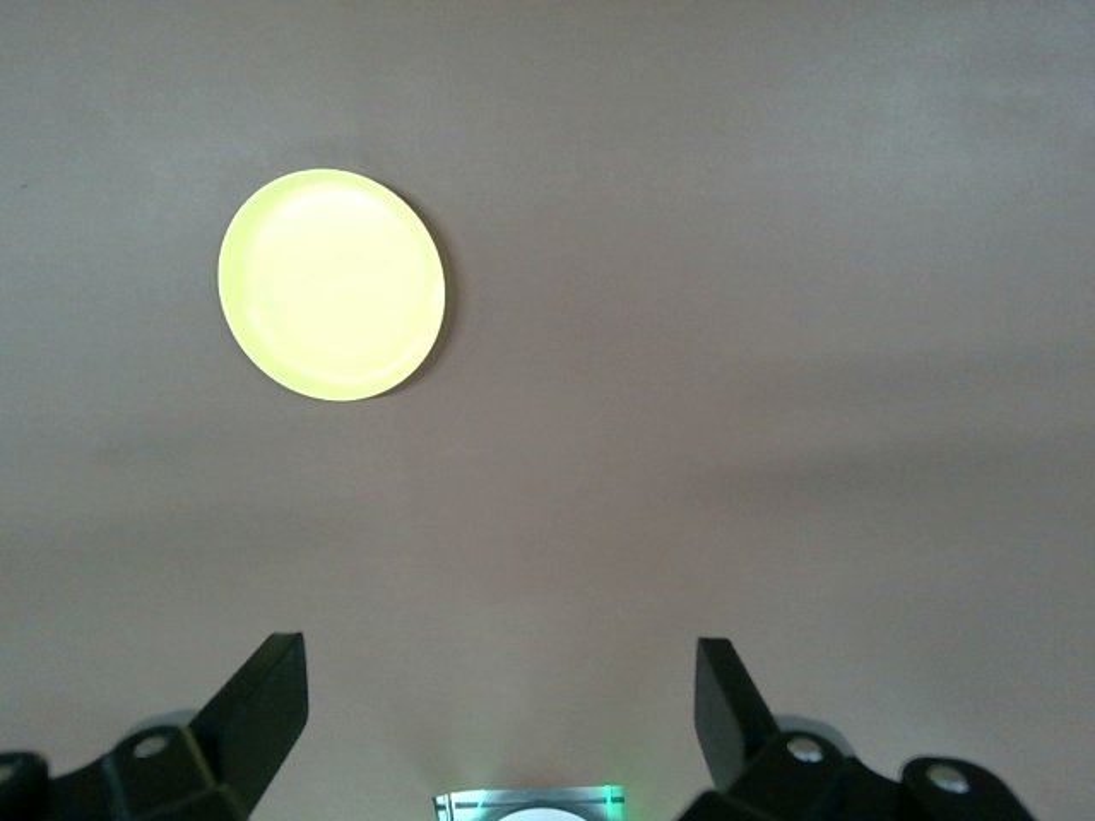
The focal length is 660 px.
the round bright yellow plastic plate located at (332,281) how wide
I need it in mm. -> 182 millimetres
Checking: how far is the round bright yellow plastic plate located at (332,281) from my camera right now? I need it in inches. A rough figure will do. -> 21 inches
